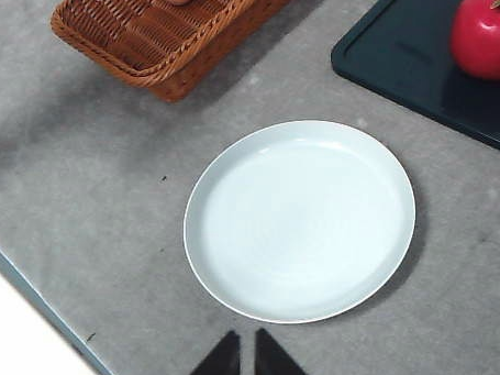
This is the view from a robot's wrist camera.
Prompt: Width of the white plate at 300,214 greater than 3.8 inches?
A) Yes
B) No
Response: A) Yes

